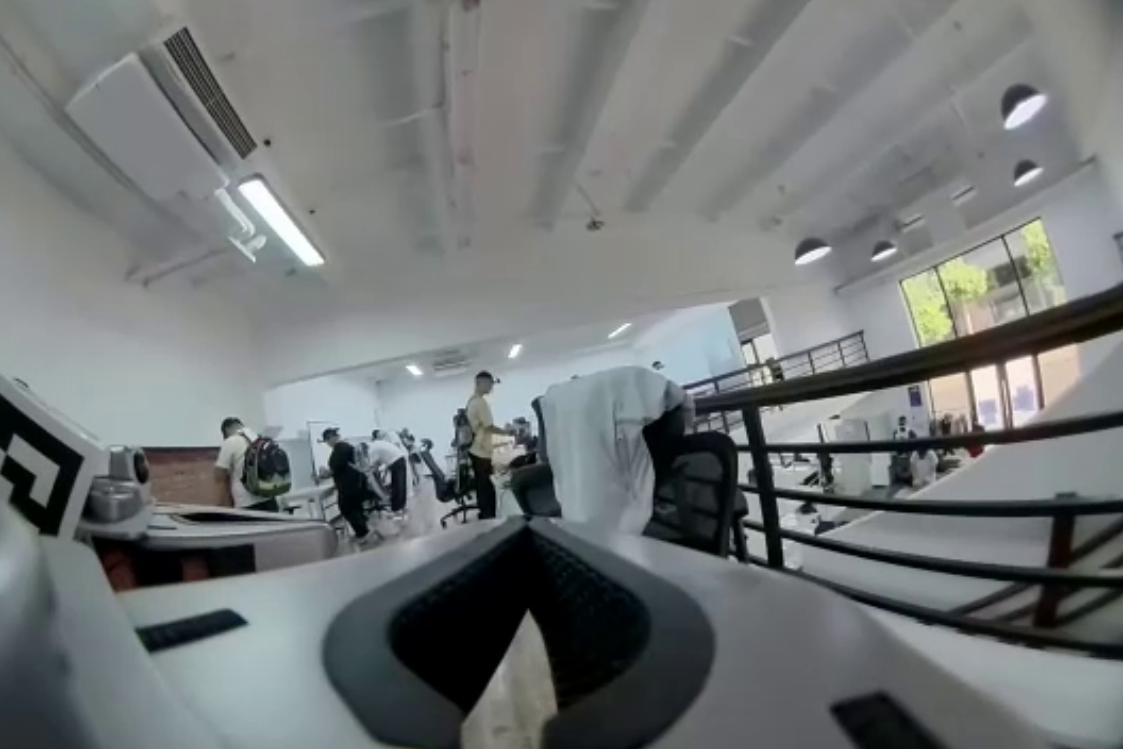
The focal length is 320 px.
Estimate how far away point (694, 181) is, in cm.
382.7
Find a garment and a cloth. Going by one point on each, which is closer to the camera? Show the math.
Garment: pixel (241, 445), depth ~ 221.5 cm
Cloth: pixel (596, 415), depth ~ 55.5 cm
Comparison: 55.5 < 221.5
Closer to the camera: cloth
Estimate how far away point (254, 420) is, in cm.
338.7
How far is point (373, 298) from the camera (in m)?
3.984
